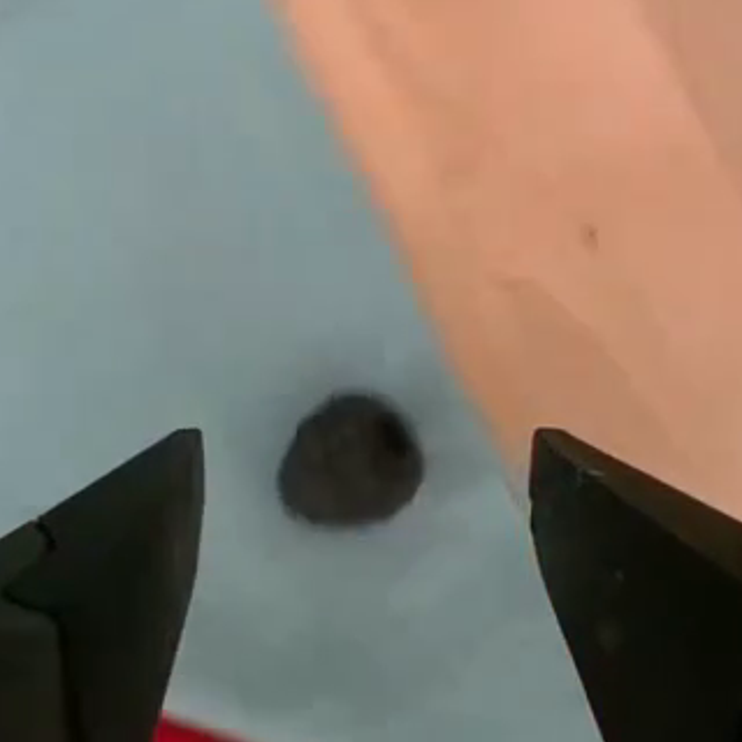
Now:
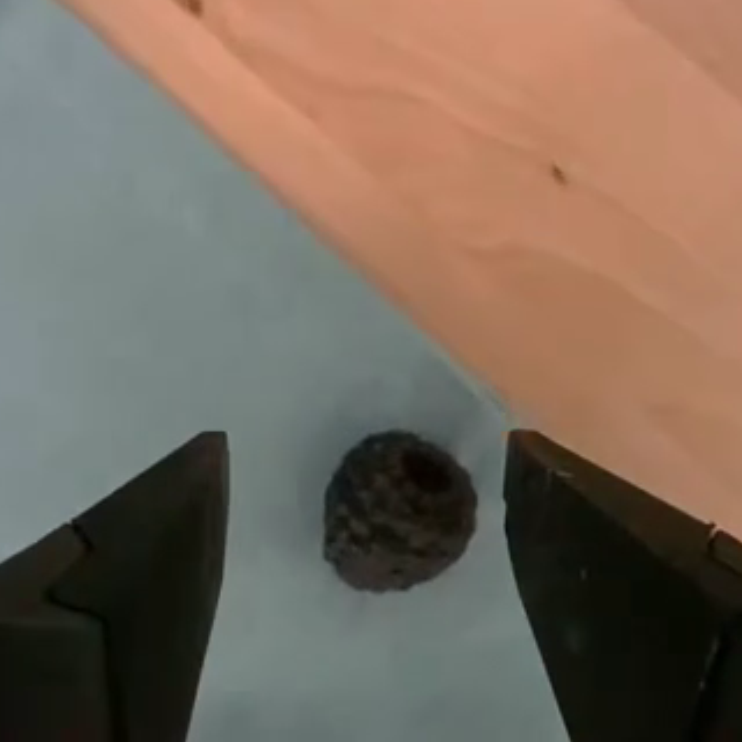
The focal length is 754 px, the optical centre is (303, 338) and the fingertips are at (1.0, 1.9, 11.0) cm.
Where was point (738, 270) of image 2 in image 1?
[704, 367]
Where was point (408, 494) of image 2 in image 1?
[375, 451]
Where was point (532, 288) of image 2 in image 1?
[533, 323]
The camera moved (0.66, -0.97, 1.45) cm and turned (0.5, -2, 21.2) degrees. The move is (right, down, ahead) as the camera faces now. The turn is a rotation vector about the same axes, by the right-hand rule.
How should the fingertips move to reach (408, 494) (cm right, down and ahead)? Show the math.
Same point in image 1: (375, 451)
Lens distortion: small
Corrected for the turn = (375, 451) rotated by (-0.5, 2, -21.2) degrees = (439, 419)
Parallax in y = 419 - 494 = -75 px
Pixels from centre = 419 - 338 = 81 px
Depth = (focal length * move down - pixels from centre * move ahead) / parallax = (754 * (-0.97) - 81 * 1.45) / (-75) = (-731.38 - 117.45) / (-75) = -848.83 / (-75) = 11.3 cm
Right of the camera = (x - centre x) * depth / focal length = (408 - 303) * 11.3 / 754 = 1.6 cm
Down from the camera = (y - centre y) * depth / focal length = (494 - 338) * 11.3 / 754 = 2.3 cm
From the fingertips = (right, down, depth) - fingertips = (1.6, 2.3, 11.3) - (1.0, 1.9, 11.0) = (0.6, 0.4, 0.3) cm
Would closing now pinch that exact spot? yes
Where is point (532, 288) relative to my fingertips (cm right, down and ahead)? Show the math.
Same point in image 1: (533, 323)
Lens distortion: small
Corrected for the turn = (533, 323) rotated by (-0.5, 2, -21.2) degrees = (541, 241)
Parallax in y = 241 - 288 = -47 px
Pixels from centre = 241 - 338 = -97 px
Depth = (focal length * move down - pixels from centre * move ahead) / parallax = (754 * (-0.97) - (-97) * 1.45) / (-47) = (-731.38 - (-140.65)) / (-47) = -590.73 / (-47) = 12.6 cm
Right of the camera = (x - centre x) * depth / focal length = (532 - 303) * 12.6 / 754 = 3.8 cm
Down from the camera = (y - centre y) * depth / focal length = (288 - 338) * 12.6 / 754 = -0.8 cm
From the fingertips = (right, down, depth) - fingertips = (3.8, -0.8, 12.6) - (1.0, 1.9, 11.0) = (2.8, -2.7, 1.6) cm
Would closing now pinch that exact spot? no
